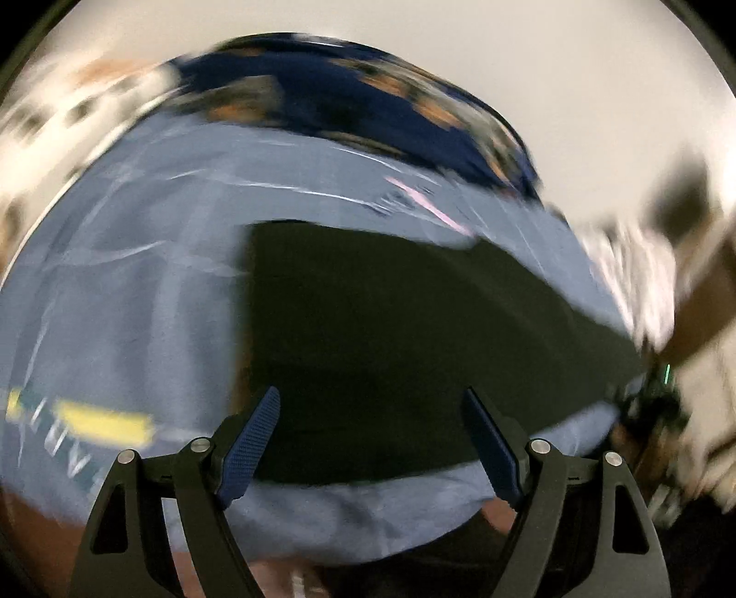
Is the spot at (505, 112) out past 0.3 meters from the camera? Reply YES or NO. YES.
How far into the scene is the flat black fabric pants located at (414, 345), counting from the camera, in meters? 0.195 meters.
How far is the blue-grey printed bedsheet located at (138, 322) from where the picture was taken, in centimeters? 13.7 centimeters.
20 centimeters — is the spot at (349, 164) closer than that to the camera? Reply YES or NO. NO.
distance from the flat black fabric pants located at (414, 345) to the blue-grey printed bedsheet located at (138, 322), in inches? 7.5 inches.
